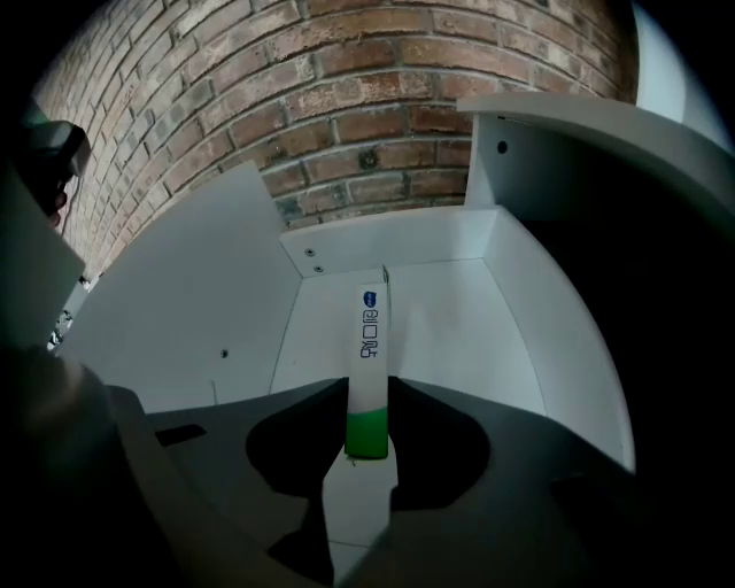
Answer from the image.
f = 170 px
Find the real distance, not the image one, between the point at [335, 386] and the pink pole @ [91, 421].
not in frame
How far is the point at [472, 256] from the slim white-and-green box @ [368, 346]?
0.216 meters
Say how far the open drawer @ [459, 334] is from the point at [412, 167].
0.297 meters
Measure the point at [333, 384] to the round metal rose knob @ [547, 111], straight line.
not in view
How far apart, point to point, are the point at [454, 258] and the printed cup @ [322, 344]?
not found
